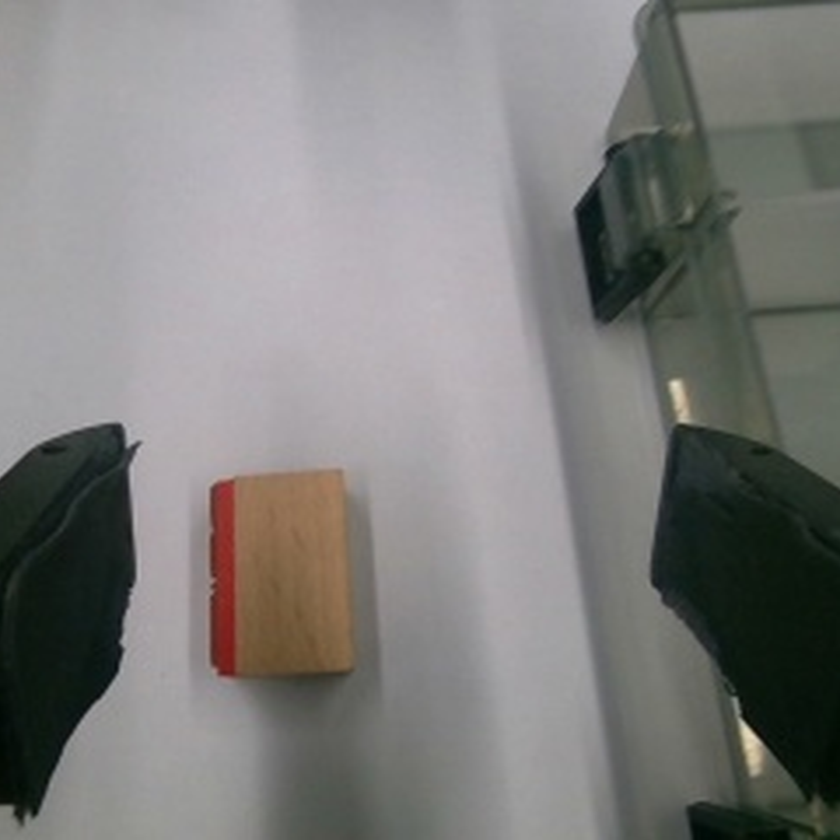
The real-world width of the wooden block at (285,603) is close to 23 millimetres.
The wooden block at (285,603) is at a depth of 131 millimetres.
